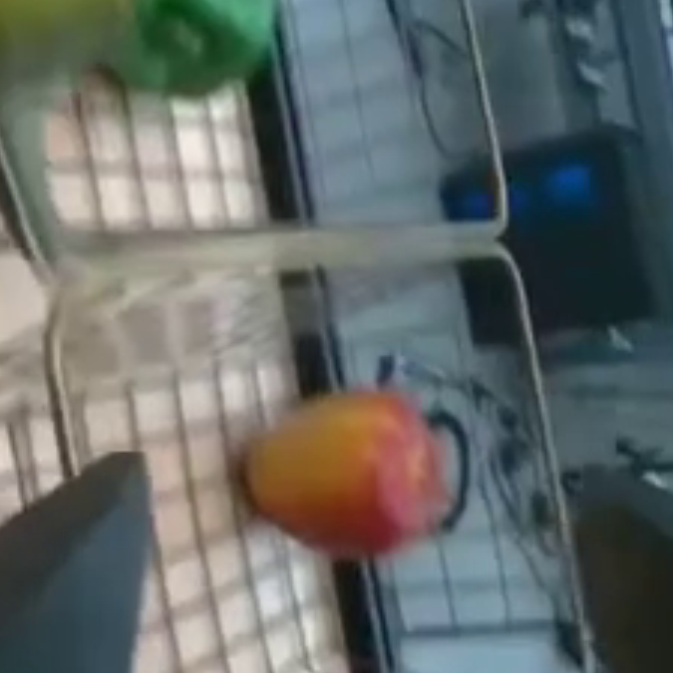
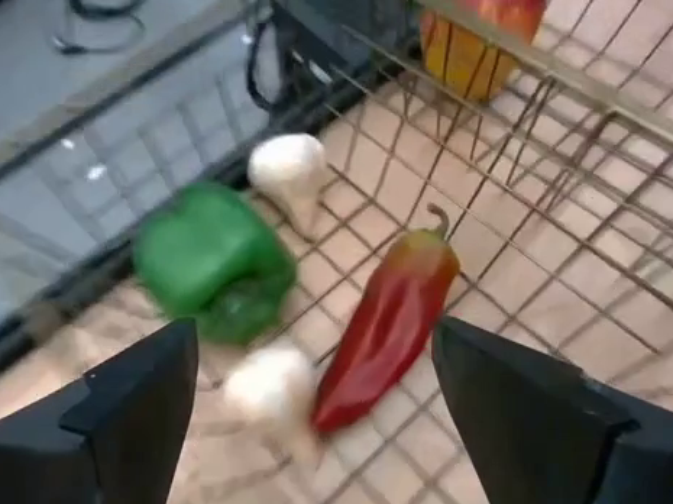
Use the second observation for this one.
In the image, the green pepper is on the left.
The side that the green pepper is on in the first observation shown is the left.
